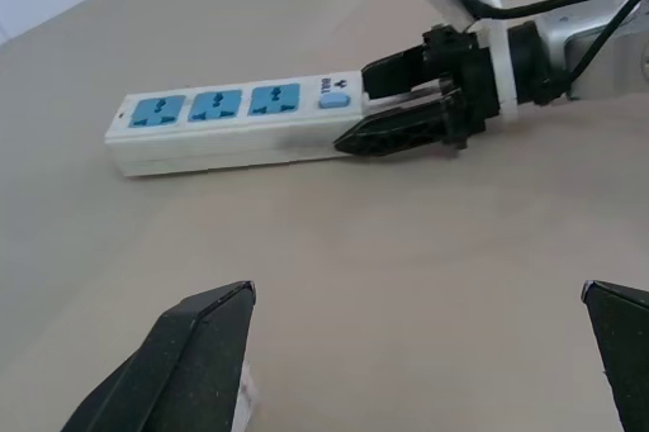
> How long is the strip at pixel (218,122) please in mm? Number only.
176
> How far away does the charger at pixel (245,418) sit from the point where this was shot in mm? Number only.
222
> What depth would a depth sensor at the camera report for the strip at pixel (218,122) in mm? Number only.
330
